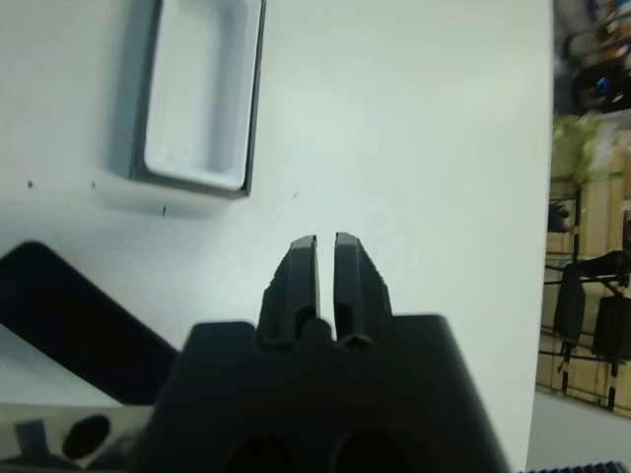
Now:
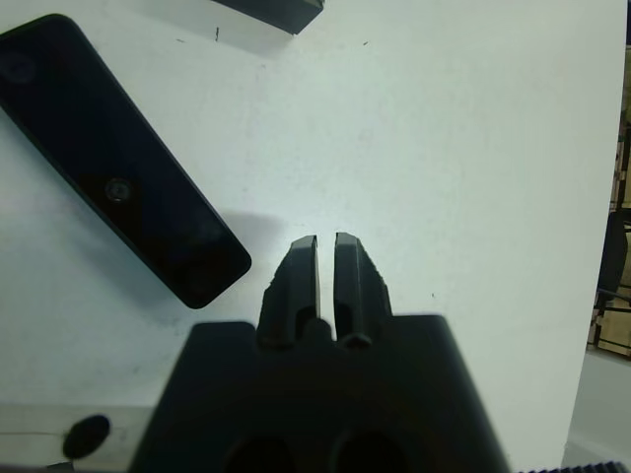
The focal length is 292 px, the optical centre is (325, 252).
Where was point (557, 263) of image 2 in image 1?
[490, 340]
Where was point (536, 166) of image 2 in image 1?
[461, 261]
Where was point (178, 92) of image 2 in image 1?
[127, 260]
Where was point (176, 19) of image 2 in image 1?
[129, 205]
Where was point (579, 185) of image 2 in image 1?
[506, 269]
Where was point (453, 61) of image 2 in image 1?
[374, 194]
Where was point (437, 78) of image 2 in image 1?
[360, 209]
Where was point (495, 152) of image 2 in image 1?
[418, 257]
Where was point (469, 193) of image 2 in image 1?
[396, 295]
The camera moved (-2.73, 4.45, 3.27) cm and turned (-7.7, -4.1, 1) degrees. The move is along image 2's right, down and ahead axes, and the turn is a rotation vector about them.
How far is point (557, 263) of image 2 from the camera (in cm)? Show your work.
In image 1: (490, 340)
Lens distortion: small
Without the rotation = (490, 340) rotated by (7.7, 4.1, -1) degrees = (514, 298)
Shift in x = 514 - 557 = -43 px
Pixels from centre = 514 - 325 = 189 px
Depth = (focal length * move right - pixels from centre * move ahead) / shift = (292 * (-2.73) - 189 * 3.27) / (-43) = (-797.16 - 618.03) / (-43) = -1415.19 / (-43) = 32.9 cm
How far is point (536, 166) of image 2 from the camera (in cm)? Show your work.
In image 1: (461, 261)
Lens distortion: small
Without the rotation = (461, 261) rotated by (7.7, 4.1, -1) degrees = (488, 219)
Shift in y = 219 - 166 = 53 px
Pixels from centre = 219 - 252 = -33 px
Depth = (focal length * move down - pixels from centre * move ahead) / shift = (292 * 4.45 - (-33) * 3.27) / 53 = (1299.4 - (-107.91)) / 53 = 1407.31 / 53 = 26.6 cm
